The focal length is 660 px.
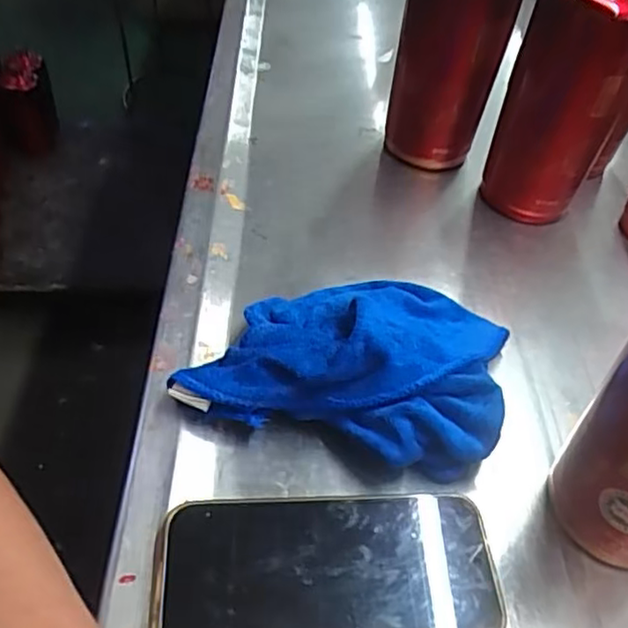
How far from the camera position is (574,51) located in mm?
443

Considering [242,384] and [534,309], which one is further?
[534,309]

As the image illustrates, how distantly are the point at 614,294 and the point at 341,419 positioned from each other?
243 millimetres

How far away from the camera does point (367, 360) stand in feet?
1.135

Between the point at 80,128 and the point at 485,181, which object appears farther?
the point at 80,128

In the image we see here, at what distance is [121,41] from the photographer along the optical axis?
177.4 cm

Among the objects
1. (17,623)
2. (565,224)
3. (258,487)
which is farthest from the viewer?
(565,224)

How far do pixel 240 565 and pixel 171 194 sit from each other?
1269 mm

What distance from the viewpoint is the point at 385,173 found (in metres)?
0.559

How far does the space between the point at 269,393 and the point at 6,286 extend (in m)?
0.963

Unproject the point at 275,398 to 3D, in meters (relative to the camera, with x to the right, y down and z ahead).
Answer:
(-0.021, 0.047, 0.361)

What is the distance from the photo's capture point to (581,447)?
1.046 feet

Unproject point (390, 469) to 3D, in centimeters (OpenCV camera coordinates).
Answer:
(4.2, 8.5, 35.4)

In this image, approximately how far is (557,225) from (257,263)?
0.795 feet

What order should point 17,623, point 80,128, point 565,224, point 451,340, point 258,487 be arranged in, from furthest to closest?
point 80,128
point 565,224
point 451,340
point 258,487
point 17,623

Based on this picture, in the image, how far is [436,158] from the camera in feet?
1.795

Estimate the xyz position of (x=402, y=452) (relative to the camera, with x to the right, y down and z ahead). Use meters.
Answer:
(0.046, 0.072, 0.338)

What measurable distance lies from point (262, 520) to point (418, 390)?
105 mm

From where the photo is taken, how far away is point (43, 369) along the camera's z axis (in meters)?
1.174

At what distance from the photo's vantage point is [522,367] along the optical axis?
42.1 cm

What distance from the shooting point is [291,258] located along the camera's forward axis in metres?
0.478

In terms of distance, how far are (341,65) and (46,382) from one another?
752 mm
